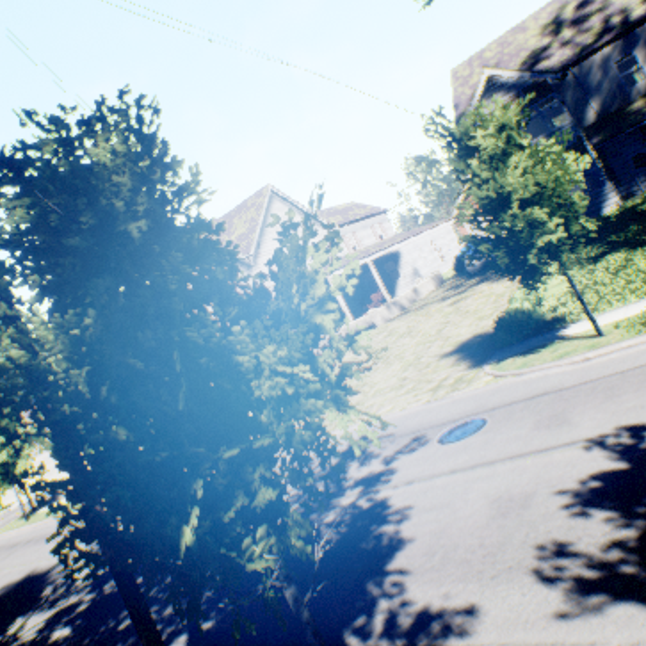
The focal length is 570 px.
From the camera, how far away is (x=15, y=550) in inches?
1000

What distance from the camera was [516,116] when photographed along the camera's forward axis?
1293 cm

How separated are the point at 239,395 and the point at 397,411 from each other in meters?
12.1

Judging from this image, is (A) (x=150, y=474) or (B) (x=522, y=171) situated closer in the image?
(A) (x=150, y=474)

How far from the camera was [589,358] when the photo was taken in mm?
13157

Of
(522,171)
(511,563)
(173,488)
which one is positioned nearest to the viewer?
(173,488)

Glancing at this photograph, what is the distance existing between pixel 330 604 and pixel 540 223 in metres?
9.20

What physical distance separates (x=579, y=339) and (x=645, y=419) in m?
5.65

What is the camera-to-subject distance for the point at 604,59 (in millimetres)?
26092

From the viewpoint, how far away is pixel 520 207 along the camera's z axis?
13.6m

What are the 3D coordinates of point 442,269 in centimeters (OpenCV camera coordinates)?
(915, -447, 4501)

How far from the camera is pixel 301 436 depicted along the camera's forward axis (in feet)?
16.5

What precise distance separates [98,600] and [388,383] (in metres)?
11.2

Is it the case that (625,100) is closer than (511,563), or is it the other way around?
(511,563)

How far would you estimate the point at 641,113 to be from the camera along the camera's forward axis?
25383 millimetres

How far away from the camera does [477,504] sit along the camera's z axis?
917 cm

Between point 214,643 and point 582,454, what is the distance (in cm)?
610

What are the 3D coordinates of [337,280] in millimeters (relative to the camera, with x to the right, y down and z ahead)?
(114, -421, 5206)

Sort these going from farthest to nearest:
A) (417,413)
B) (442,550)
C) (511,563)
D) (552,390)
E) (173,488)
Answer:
1. (417,413)
2. (552,390)
3. (442,550)
4. (511,563)
5. (173,488)

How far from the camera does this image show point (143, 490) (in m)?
4.63

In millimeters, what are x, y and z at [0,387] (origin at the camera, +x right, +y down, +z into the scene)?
(-2292, 434, 3980)

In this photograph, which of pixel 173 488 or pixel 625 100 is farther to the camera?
pixel 625 100

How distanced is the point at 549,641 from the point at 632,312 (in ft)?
35.2
